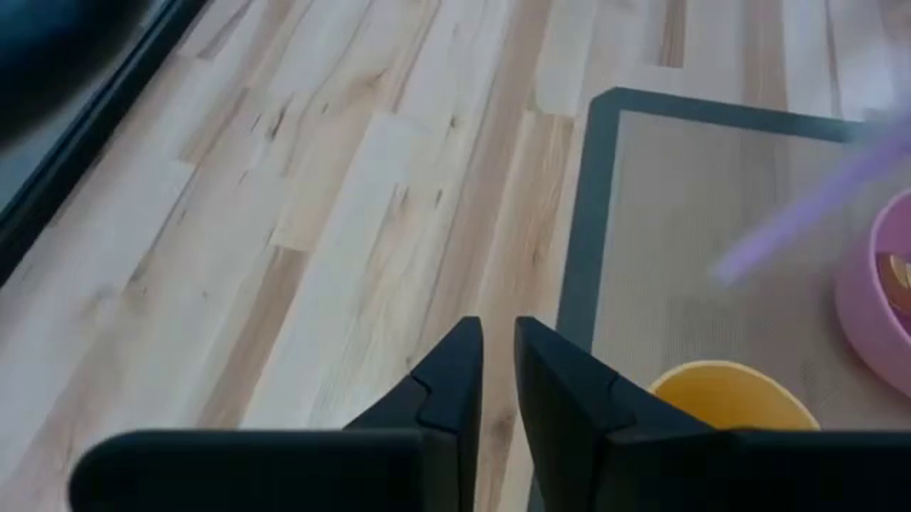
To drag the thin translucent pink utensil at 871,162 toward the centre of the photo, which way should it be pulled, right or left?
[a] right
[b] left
b

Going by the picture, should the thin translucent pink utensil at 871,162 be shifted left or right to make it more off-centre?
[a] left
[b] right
b

